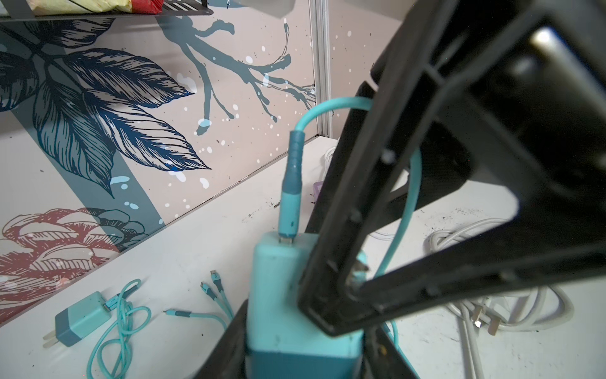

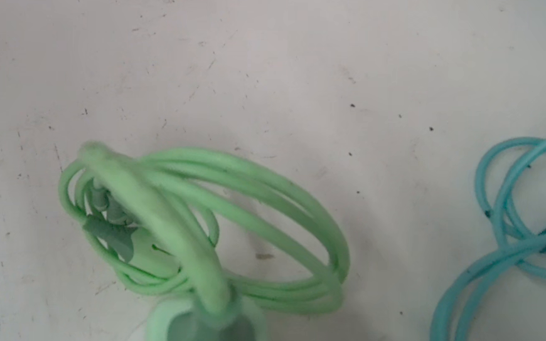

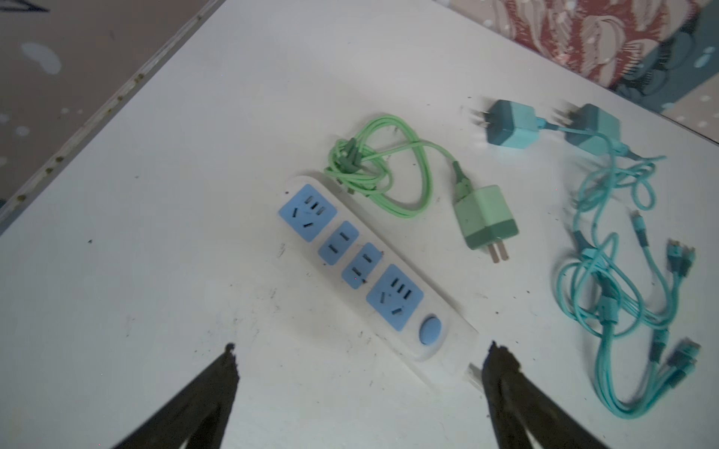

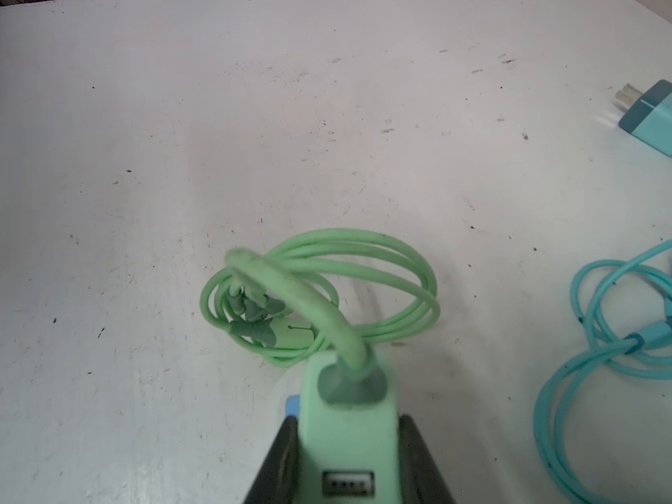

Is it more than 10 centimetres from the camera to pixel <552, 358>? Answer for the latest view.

yes

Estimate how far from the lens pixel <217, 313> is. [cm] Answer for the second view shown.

Its depth is about 7.8 centimetres.

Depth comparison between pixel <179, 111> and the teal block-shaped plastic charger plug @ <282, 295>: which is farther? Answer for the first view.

Pixel <179, 111> is the more distant one.

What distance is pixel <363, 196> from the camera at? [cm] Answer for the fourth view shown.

22.6 centimetres, roughly.

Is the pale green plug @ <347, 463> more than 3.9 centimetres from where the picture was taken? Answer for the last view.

yes

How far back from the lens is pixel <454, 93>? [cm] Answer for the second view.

Looks like 24.3 centimetres.

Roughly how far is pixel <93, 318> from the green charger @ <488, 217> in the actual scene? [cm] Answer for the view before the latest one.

Looks like 30.6 centimetres.

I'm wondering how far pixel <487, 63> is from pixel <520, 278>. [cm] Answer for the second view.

11.3 centimetres

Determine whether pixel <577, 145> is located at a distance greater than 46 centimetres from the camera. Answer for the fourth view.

no

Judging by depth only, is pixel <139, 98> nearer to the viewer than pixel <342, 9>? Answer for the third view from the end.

yes

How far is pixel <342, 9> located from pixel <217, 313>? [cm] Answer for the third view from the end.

Approximately 22.0 centimetres.

